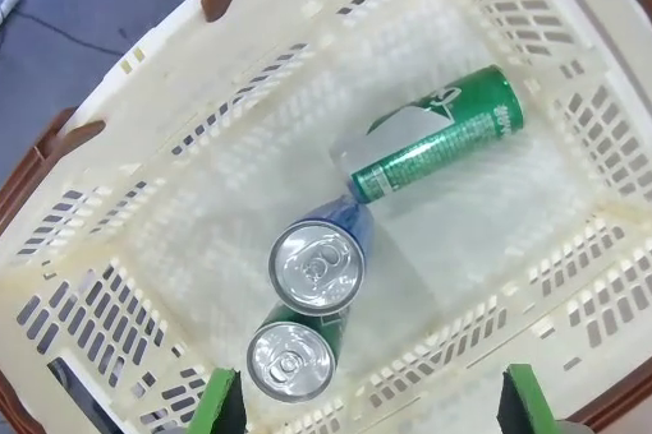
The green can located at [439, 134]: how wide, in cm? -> 4.7 centimetres
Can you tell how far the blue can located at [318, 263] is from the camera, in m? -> 0.240 metres
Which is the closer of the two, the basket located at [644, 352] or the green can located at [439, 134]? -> the basket
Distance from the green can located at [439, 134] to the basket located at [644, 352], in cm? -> 18.8 centimetres
